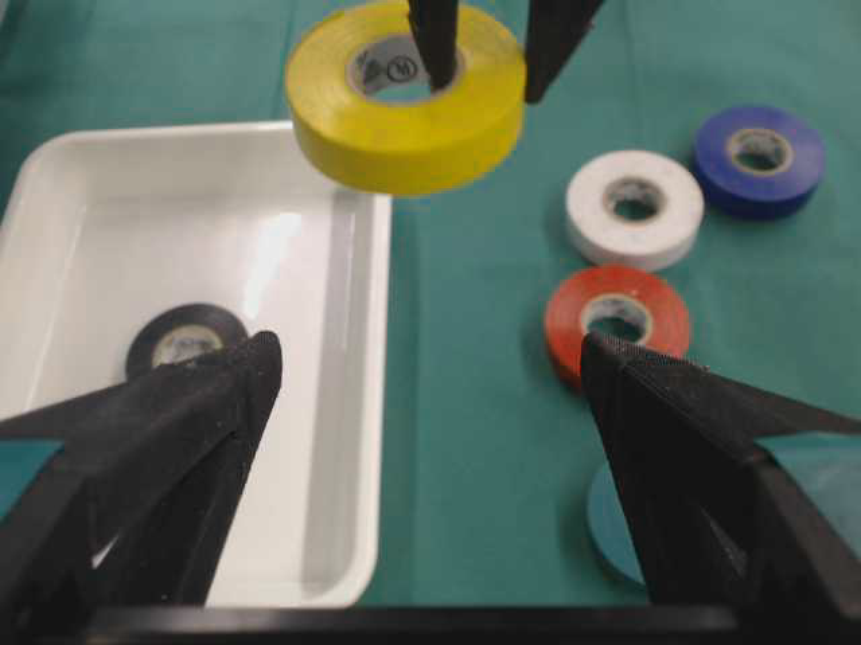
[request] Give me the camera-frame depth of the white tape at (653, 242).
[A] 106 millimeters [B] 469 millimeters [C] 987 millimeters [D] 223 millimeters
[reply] B
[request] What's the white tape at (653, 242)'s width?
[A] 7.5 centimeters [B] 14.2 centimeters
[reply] A
